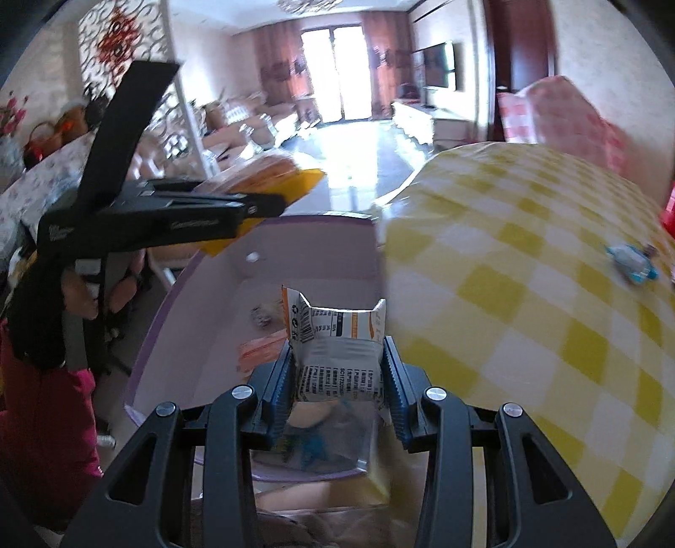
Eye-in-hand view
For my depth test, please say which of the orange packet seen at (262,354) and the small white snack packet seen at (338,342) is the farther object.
The orange packet
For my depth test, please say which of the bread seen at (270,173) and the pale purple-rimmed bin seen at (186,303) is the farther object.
The pale purple-rimmed bin
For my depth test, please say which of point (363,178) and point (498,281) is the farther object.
Point (363,178)
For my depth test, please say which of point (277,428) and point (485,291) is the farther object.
Point (485,291)
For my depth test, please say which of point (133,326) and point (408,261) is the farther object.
Point (133,326)
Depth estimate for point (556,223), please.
0.281 m
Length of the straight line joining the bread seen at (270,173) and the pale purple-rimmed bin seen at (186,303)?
0.237 m
